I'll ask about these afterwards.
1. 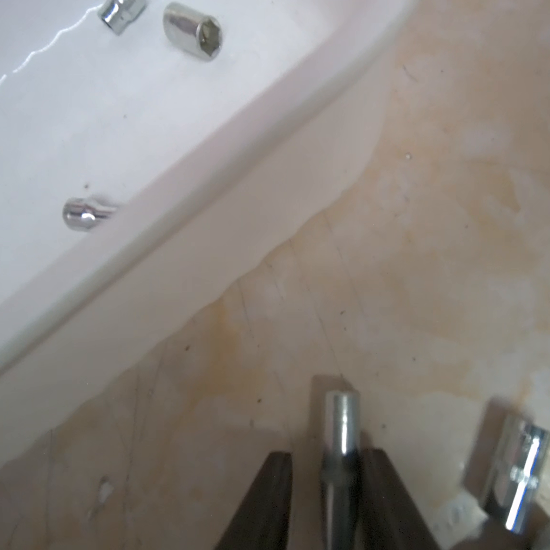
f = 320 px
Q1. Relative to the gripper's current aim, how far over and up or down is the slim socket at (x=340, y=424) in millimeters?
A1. 5 mm right, 11 mm up.

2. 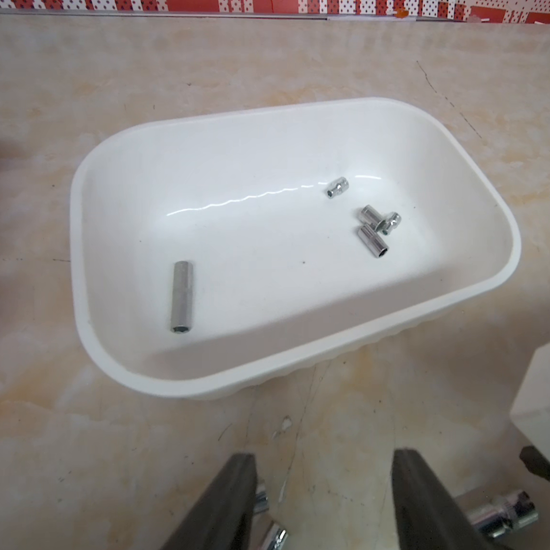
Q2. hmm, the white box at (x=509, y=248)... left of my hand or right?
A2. Right.

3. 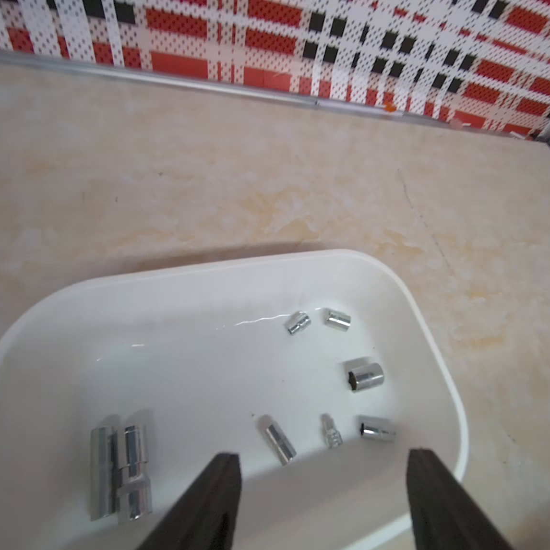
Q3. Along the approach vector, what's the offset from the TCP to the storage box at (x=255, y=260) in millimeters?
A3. 140 mm.

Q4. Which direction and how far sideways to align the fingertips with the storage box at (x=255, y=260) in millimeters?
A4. 45 mm left.

